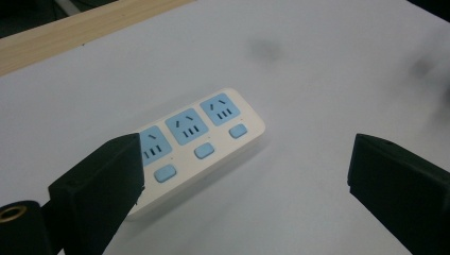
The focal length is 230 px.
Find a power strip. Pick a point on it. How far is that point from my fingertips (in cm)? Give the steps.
Where the fingertips would meet: at (244, 142), depth ≈ 11.4 cm
Power strip: at (202, 135), depth ≈ 23.2 cm
Forward = object depth - fingertip depth = 23.2 - 11.4 = 11.8 cm
Right of the fingertips ≈ -3.3 cm
Down from the fingertips ≈ 0.0 cm
Total distance = sqrt(forward^2 + right^2 + down^2) = sqrt(11.8^2 + (-3.3)^2 + 0.0^2) = 12.3 cm
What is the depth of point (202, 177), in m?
0.24
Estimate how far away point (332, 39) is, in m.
0.39
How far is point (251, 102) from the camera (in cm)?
30.1
